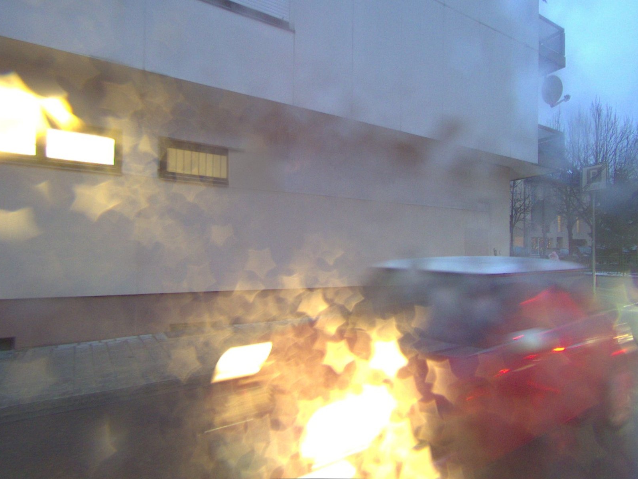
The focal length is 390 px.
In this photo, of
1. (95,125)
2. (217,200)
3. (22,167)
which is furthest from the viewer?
(217,200)

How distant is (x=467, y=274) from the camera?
10.4ft

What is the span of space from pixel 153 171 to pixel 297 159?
9.05 feet

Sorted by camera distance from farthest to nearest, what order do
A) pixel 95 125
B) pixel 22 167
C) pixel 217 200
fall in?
pixel 217 200 > pixel 95 125 > pixel 22 167

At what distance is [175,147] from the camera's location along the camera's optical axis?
6.81 meters

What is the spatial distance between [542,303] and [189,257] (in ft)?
17.9

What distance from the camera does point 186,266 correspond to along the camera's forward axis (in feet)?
22.2

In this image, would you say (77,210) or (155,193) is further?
(155,193)

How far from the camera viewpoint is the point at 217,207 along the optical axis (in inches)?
278

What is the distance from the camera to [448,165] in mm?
10316

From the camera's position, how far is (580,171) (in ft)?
43.3

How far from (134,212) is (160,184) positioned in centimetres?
63

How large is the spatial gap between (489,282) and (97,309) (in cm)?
570

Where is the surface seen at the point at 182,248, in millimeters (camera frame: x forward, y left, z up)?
(6713, 2340, -156)

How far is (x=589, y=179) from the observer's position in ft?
42.5

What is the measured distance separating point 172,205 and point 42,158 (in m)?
1.90

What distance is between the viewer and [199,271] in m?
6.85

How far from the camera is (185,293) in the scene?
22.2 feet

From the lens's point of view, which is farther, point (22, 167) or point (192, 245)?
point (192, 245)

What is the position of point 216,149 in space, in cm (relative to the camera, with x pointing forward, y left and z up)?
(715, 187, 156)

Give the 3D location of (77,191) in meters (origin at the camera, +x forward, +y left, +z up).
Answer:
(5.94, 3.65, 0.70)

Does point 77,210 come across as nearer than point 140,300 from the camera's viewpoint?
Yes

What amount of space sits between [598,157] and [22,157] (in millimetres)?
15167
